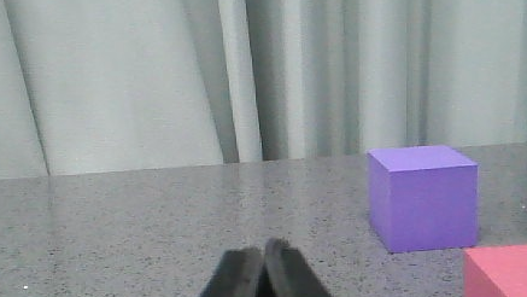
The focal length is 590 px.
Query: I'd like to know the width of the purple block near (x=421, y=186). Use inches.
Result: around 3.1in
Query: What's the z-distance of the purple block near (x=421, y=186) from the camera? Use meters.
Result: around 0.403m
